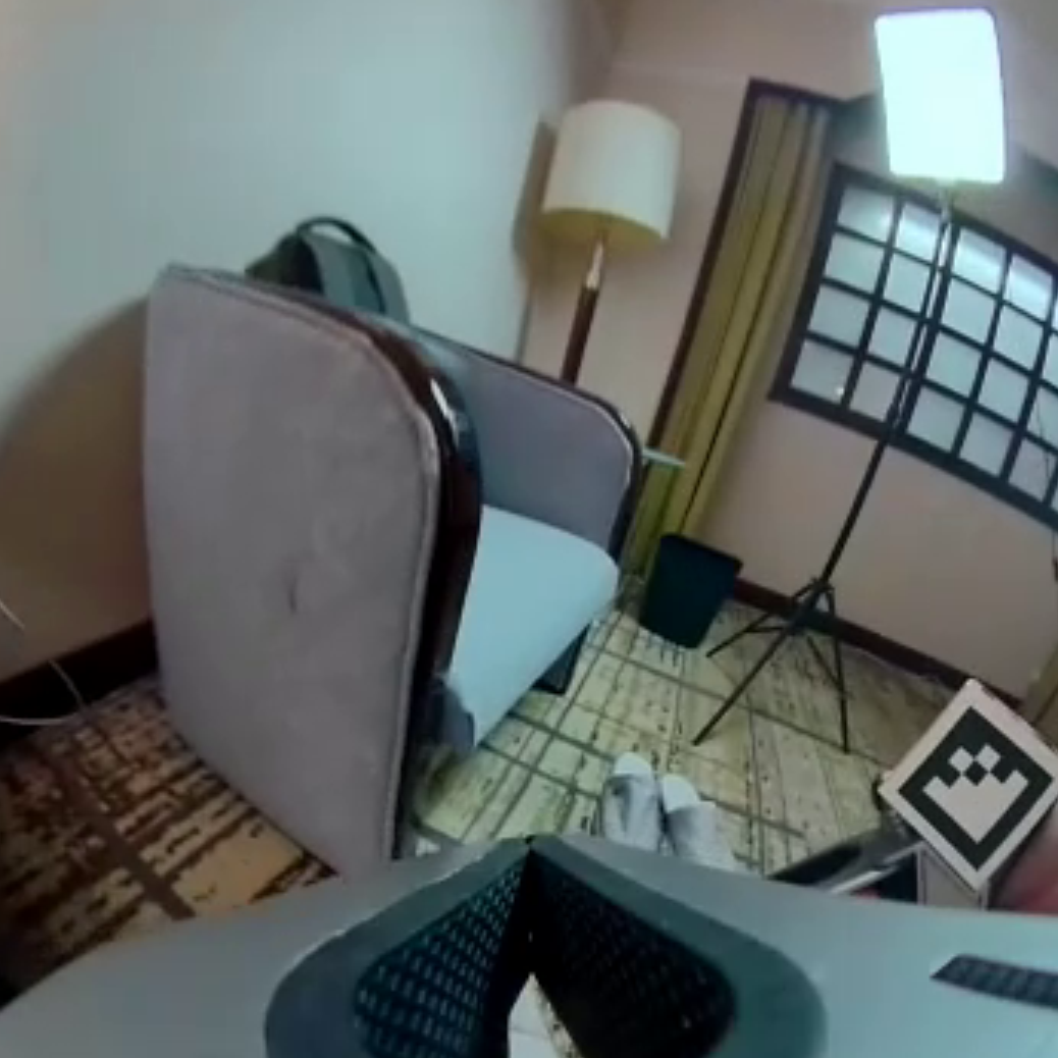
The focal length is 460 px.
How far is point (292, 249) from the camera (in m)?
0.494
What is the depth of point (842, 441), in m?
1.759
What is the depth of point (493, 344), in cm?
150.6
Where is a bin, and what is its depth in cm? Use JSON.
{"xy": [689, 588], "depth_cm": 146.0}
